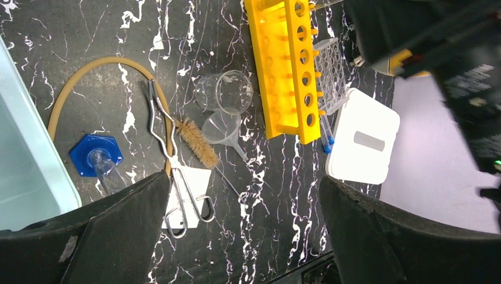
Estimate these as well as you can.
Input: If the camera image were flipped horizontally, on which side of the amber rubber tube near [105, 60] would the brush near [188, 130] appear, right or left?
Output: left
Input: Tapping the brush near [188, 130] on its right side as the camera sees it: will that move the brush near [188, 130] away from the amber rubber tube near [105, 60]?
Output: no
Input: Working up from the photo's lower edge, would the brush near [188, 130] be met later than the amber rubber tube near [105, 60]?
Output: no
